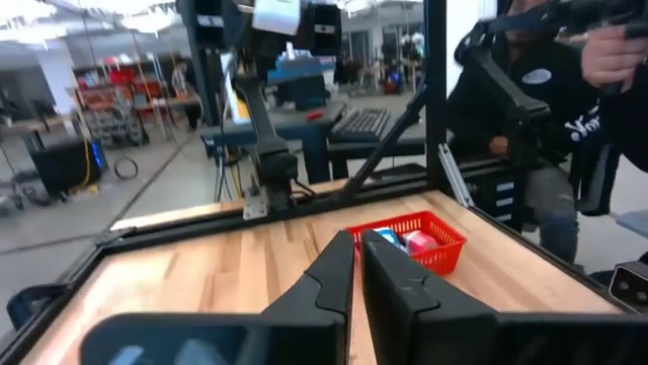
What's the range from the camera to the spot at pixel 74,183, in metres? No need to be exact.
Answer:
3.58 m
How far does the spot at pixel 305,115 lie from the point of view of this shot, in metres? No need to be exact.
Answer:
1.08 m
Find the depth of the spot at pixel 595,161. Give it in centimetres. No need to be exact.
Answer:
128 cm
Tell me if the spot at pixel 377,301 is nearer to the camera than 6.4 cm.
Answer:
No
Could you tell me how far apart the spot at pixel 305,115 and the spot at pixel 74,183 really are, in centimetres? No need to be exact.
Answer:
370 cm
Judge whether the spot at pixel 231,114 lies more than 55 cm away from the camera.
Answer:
Yes
